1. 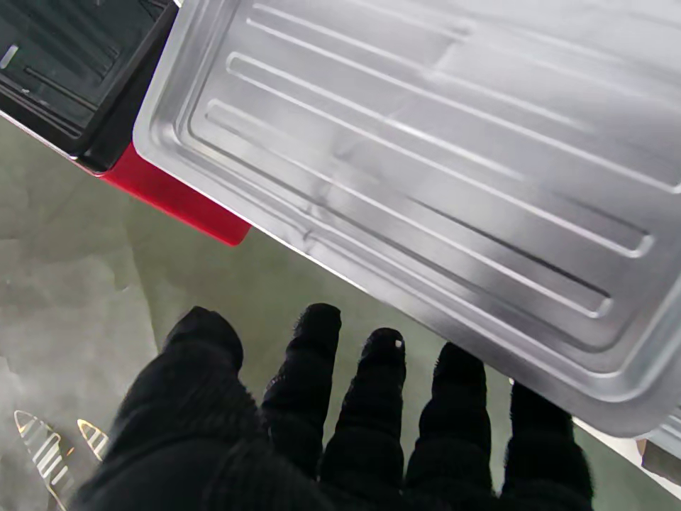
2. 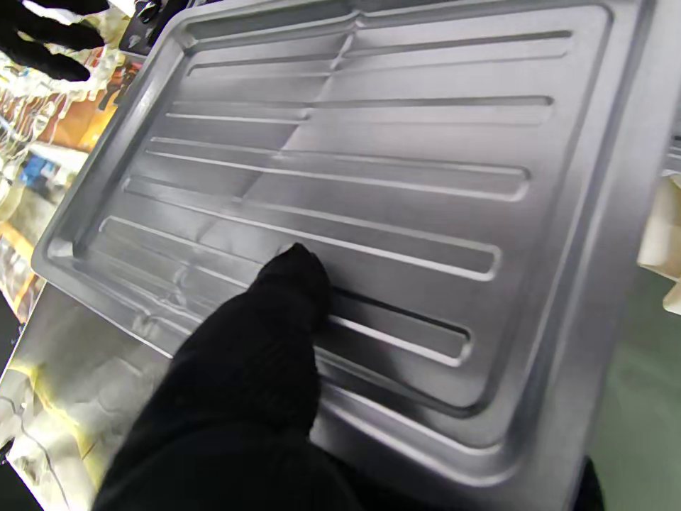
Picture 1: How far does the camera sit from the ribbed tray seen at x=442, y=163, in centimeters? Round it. 14 cm
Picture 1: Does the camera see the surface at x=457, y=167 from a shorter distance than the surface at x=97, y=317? yes
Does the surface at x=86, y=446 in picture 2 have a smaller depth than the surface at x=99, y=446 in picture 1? no
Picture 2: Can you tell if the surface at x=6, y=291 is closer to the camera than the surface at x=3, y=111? yes
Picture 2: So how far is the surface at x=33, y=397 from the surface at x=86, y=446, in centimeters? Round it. 26 cm
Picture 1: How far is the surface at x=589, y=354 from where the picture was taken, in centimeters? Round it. 12 cm
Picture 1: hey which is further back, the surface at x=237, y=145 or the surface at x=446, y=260 the surface at x=237, y=145
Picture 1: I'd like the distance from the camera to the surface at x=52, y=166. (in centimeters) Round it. 71 cm
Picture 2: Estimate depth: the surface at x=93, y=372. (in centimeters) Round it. 92 cm
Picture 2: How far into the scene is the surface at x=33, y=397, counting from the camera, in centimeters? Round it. 99 cm
